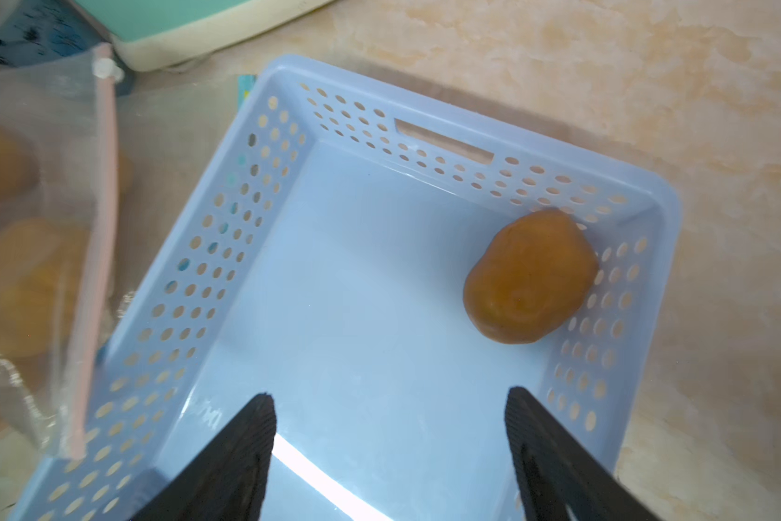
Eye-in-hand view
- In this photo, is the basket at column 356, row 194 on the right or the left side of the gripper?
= left
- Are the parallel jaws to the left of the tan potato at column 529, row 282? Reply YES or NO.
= YES.
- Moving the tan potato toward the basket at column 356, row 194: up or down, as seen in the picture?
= up
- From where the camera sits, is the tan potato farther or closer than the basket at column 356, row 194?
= closer
